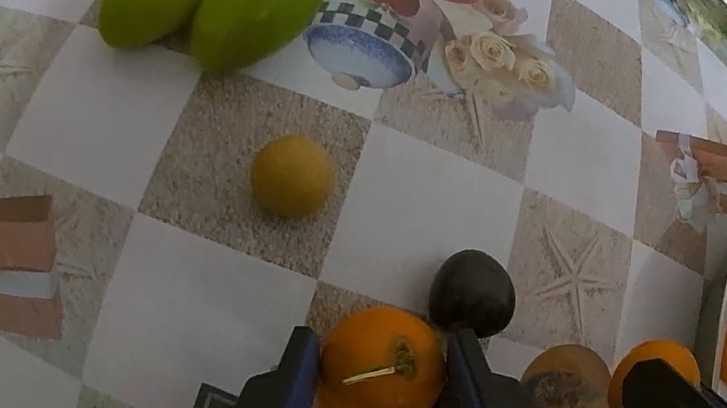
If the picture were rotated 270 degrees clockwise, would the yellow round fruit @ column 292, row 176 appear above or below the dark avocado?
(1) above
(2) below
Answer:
2
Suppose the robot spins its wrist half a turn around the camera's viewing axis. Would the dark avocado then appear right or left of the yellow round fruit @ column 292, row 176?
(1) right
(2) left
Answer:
2
